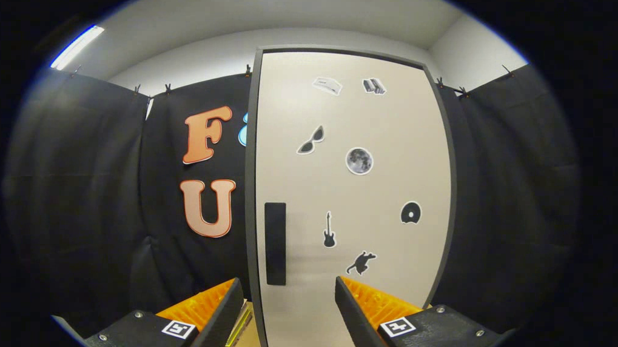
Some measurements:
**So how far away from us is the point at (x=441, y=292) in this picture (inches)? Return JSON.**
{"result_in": 29.5}

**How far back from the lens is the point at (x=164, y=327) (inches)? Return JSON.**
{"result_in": 1.7}

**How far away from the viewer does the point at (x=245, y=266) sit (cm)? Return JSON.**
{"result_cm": 80.8}

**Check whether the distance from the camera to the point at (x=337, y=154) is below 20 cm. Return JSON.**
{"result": false}

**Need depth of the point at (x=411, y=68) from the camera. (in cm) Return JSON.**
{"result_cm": 35.5}

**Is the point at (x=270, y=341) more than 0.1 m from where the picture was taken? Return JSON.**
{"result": true}

